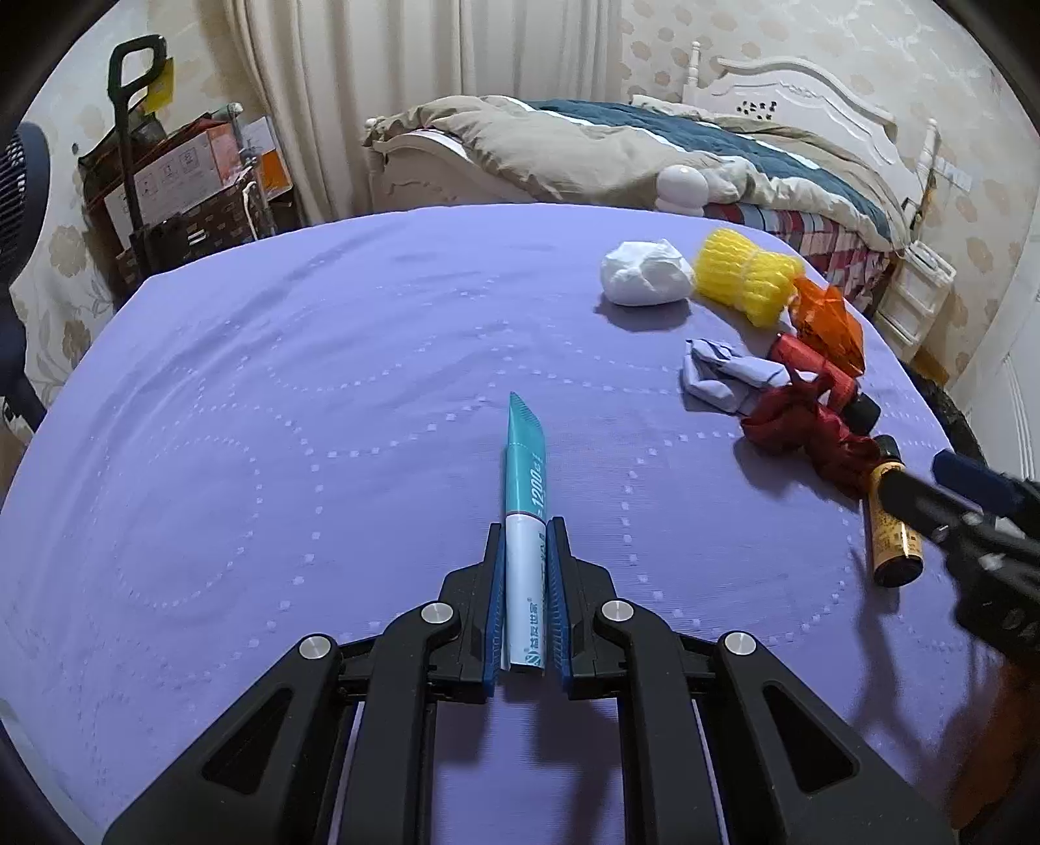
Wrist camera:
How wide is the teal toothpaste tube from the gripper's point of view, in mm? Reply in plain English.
The true width of the teal toothpaste tube is 12mm.
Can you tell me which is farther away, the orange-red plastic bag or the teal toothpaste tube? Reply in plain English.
In this photo, of the orange-red plastic bag and the teal toothpaste tube, the more distant one is the orange-red plastic bag.
